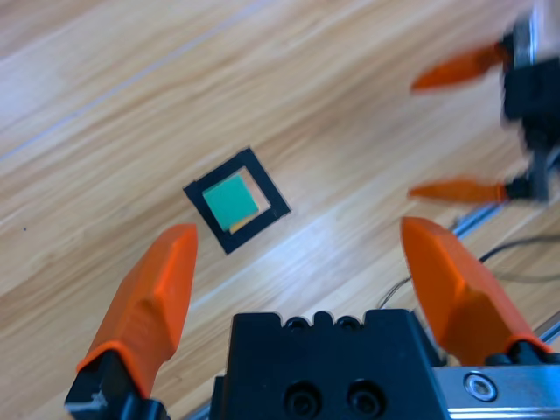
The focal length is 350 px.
A gripper closing on the square located at 243,161 needs an opening of about 10.0 centimeters.
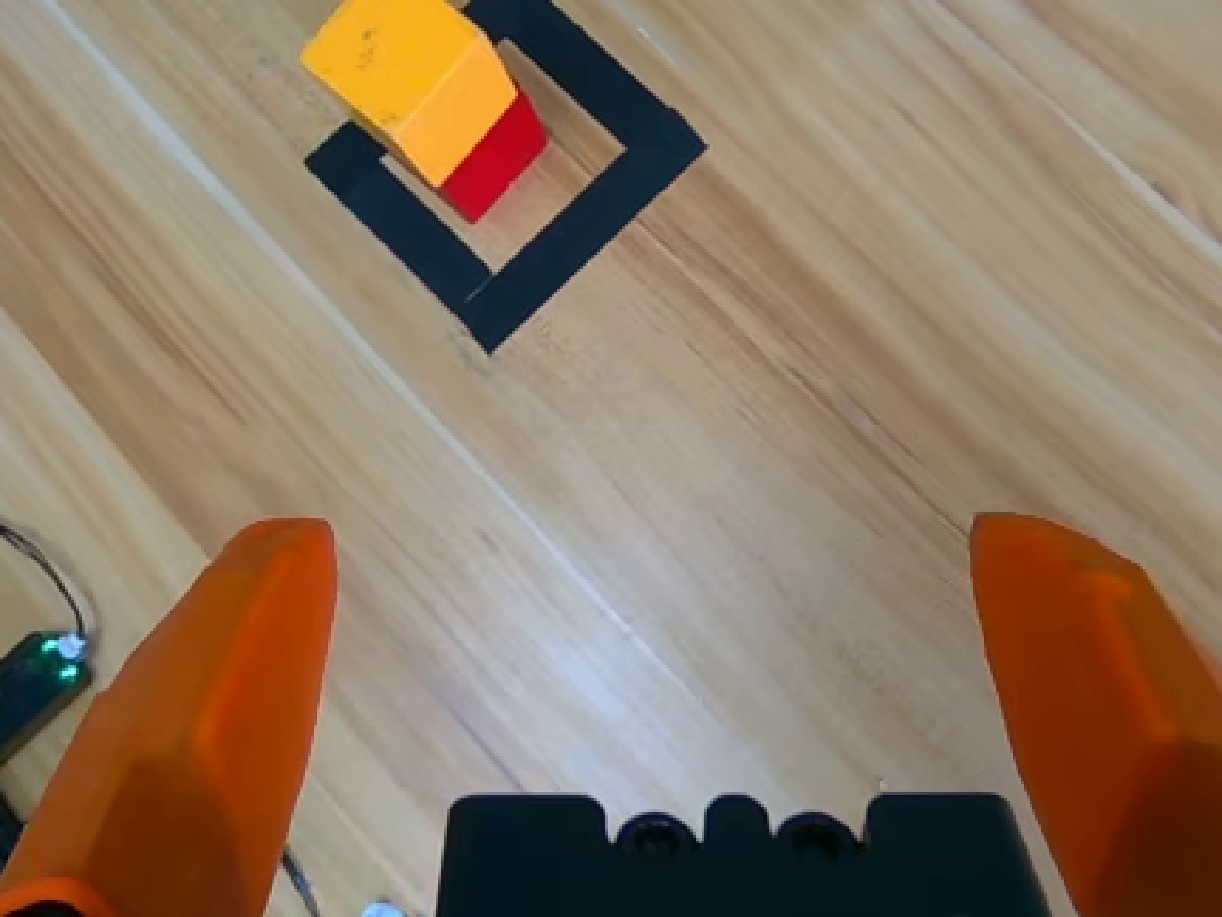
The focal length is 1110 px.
A gripper closing on the yellow cube needs an opening of about 5.4 centimeters.
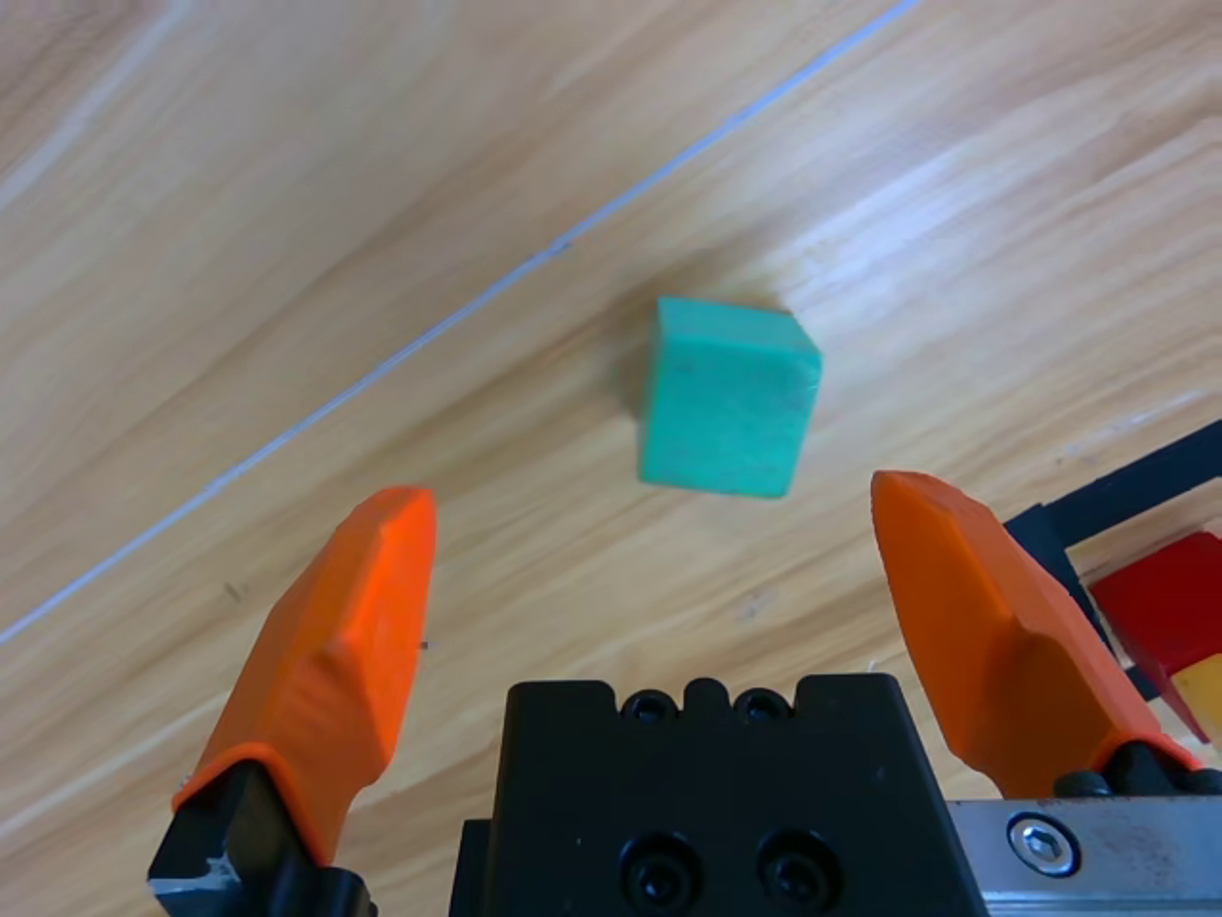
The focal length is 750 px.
A gripper closing on the teal-green cube needs an opening of about 4.0 centimeters.
